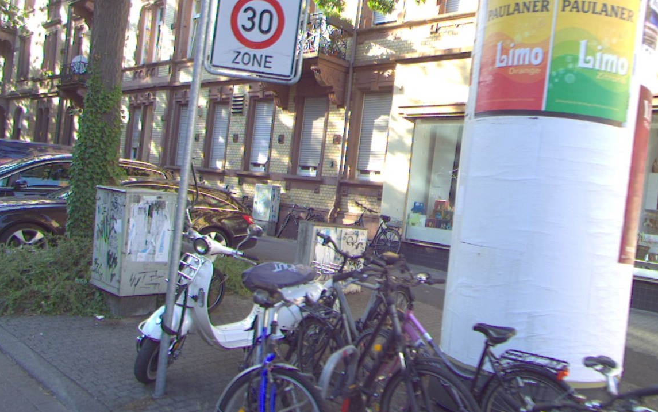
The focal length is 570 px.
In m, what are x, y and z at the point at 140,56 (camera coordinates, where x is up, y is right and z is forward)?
(5.64, -7.32, 23.61)

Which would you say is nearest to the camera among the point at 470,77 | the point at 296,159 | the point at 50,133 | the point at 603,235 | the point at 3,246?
the point at 603,235

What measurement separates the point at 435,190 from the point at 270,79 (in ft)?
30.2

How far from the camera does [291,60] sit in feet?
13.0

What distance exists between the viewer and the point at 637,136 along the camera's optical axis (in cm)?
369

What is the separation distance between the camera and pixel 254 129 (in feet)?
58.6

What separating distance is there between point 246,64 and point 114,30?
413 cm

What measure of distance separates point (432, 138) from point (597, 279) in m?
9.67

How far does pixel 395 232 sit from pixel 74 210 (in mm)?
6684

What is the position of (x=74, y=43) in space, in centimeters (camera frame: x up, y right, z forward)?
(747, -1199, 2911)

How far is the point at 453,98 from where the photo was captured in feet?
39.0

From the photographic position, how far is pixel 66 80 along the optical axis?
29378 millimetres

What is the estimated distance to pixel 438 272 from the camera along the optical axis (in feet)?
38.2

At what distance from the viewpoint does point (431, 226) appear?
12.5 metres

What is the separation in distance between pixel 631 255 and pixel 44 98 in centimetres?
3201

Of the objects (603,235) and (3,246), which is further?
(3,246)

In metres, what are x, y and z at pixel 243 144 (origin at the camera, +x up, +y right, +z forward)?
(1.79, -2.54, 17.85)

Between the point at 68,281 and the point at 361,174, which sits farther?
the point at 361,174

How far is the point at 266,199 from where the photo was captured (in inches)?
630

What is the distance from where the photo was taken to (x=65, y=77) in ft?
87.7

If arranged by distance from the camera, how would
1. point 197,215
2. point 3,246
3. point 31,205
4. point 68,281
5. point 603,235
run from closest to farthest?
point 603,235 < point 68,281 < point 3,246 < point 31,205 < point 197,215

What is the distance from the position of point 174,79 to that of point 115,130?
1456cm

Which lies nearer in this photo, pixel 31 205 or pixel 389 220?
pixel 31 205
